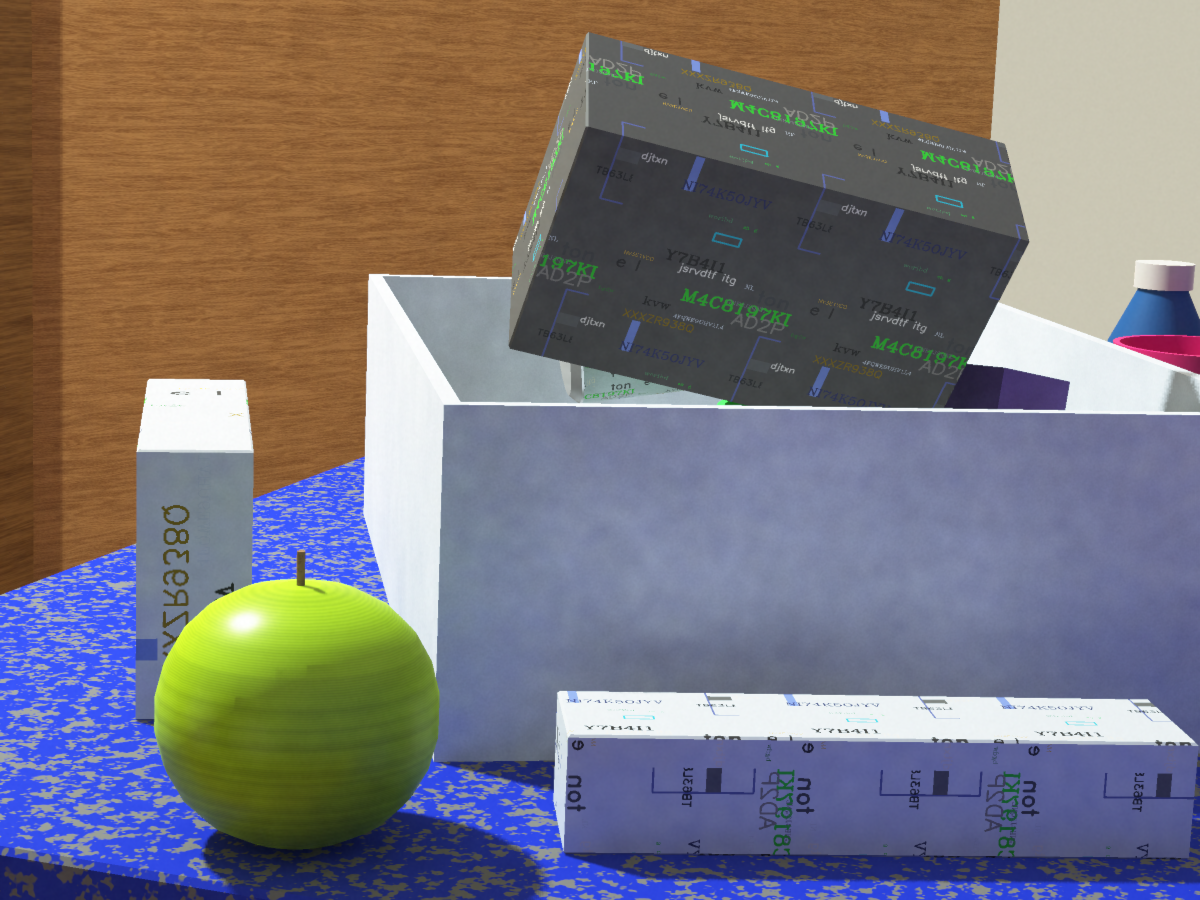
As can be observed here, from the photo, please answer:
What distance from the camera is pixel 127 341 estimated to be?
4.473 metres

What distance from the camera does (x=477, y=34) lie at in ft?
16.317

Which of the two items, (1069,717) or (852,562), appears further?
(852,562)

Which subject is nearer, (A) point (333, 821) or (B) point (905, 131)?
(A) point (333, 821)

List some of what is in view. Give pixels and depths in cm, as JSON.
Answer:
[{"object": "box", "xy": [871, 776], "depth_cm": 68.9}]

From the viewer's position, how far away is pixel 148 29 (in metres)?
4.399

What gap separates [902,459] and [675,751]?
0.488 ft

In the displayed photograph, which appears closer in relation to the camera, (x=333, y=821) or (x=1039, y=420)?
(x=333, y=821)

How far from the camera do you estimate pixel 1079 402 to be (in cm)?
99.9

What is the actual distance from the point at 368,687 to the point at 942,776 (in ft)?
0.572

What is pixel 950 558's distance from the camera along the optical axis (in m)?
0.784

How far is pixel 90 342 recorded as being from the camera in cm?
441.5

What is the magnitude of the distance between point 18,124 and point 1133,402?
3308mm

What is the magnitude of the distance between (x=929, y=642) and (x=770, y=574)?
0.061 m

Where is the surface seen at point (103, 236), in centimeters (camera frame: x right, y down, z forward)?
(-94.2, -40.5, 439.9)

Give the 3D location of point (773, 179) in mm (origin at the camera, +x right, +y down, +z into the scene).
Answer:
(63, -98, 837)

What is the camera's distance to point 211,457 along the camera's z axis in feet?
2.584

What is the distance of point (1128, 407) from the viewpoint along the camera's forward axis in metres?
0.945
